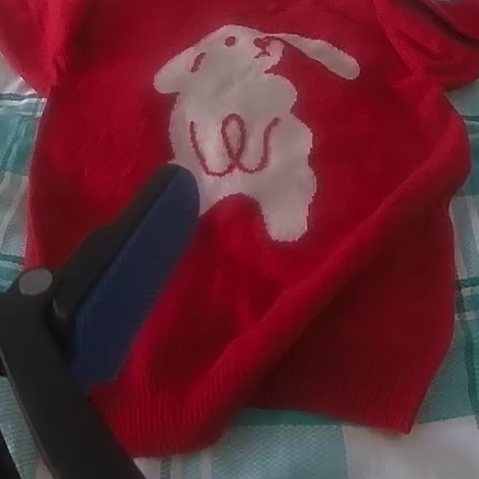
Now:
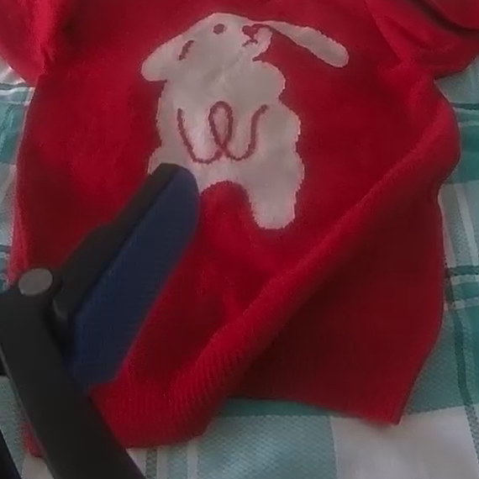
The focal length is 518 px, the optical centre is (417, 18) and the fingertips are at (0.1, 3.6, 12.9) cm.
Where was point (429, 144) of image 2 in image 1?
[441, 156]
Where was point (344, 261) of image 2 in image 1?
[357, 273]
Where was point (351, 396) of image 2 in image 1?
[363, 406]
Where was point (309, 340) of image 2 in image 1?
[322, 351]
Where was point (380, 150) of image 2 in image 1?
[391, 162]
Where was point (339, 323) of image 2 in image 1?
[351, 334]
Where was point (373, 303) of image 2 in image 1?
[385, 314]
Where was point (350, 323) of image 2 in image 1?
[363, 334]
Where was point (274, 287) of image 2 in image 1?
[287, 299]
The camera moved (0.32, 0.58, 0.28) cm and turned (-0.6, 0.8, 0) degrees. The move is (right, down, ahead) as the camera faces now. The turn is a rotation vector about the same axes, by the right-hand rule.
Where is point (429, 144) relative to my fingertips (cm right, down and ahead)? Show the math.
Same point in image 1: (441, 156)
Lens distortion: small
Without the rotation = (441, 156) rotated by (0.6, -0.8, 0) degrees = (434, 150)
Parallax in y = 150 − 144 = 6 px, too small to triangulate
Depth by eye ≈ 37.7 cm
Right of the camera ≈ 0.9 cm
Down from the camera ≈ 9.4 cm
Offset = (right, down, depth) − fingertips = (0.9, 9.4, 37.7) − (0.1, 3.6, 12.9) = (0.8, 5.8, 24.8) cm
Between the fingers? no
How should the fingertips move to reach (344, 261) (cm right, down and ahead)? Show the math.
Same point in image 1: (357, 273)
Lens distortion: too large to triangulate
Depth by eye ≈ 27.8 cm
Right of the camera ≈ -4.3 cm
Down from the camera ≈ 14.3 cm
Offset = (right, down, depth) − fingertips = (-4.3, 14.3, 27.8) − (0.1, 3.6, 12.9) = (-4.4, 10.7, 14.9) cm
Between the fingers? no
